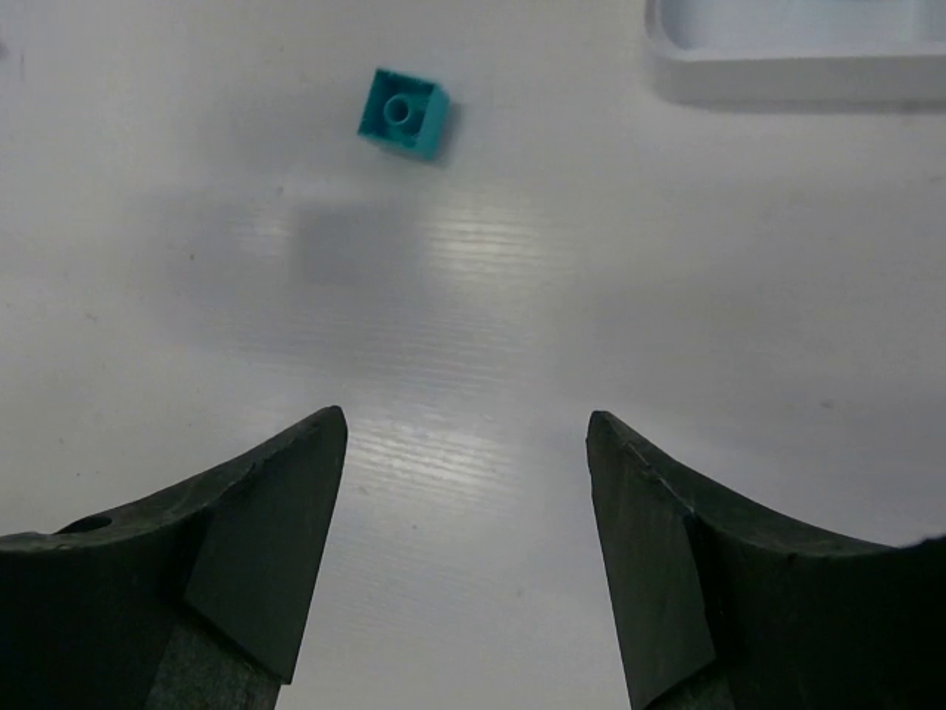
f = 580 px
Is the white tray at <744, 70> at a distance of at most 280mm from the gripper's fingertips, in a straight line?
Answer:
yep
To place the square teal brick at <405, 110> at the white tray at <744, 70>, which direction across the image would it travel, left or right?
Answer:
right
